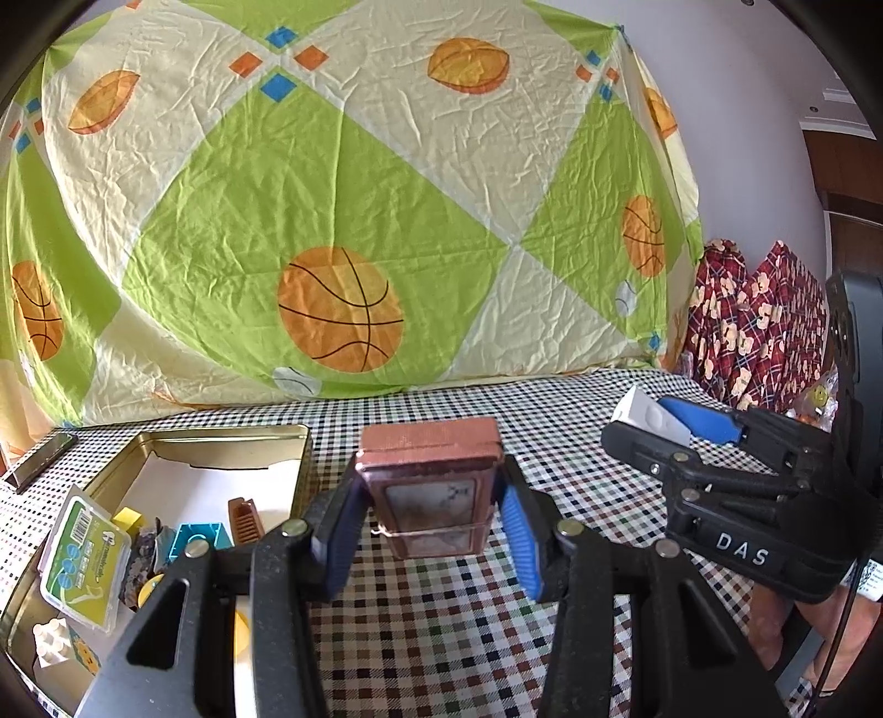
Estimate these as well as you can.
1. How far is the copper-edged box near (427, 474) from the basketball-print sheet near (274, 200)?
It's about 37.7 centimetres.
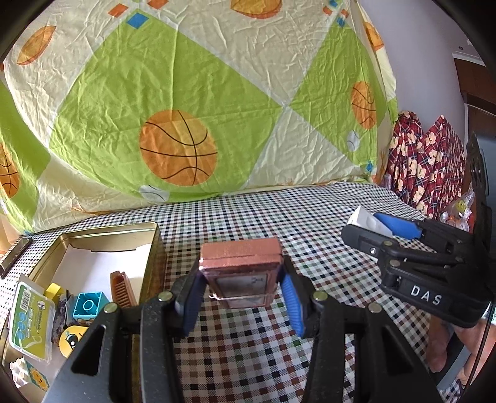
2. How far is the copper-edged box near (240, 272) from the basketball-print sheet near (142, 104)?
It's about 34.8 centimetres.
